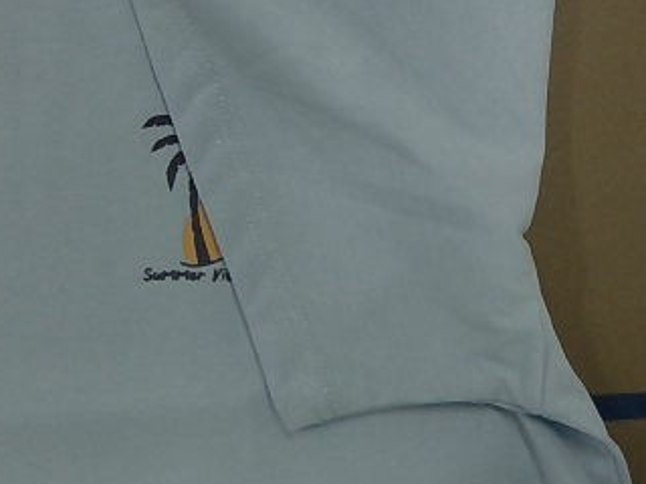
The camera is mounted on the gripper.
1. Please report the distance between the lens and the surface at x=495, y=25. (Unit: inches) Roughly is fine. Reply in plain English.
The surface at x=495, y=25 sits 13 in from the camera.
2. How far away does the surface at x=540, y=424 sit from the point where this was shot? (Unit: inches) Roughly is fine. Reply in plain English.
The depth of the surface at x=540, y=424 is 13 in.
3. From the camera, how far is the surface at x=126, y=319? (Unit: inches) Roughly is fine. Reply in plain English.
The distance from the camera to the surface at x=126, y=319 is 14 in.
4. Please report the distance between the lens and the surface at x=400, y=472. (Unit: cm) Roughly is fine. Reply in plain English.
Measured from the camera, the surface at x=400, y=472 is 35 cm away.
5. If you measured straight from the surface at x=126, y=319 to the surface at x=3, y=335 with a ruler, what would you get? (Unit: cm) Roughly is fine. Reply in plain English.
Measured in 3D, the distance from the surface at x=126, y=319 to the surface at x=3, y=335 is 5 cm.
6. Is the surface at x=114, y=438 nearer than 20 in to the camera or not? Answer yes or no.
yes
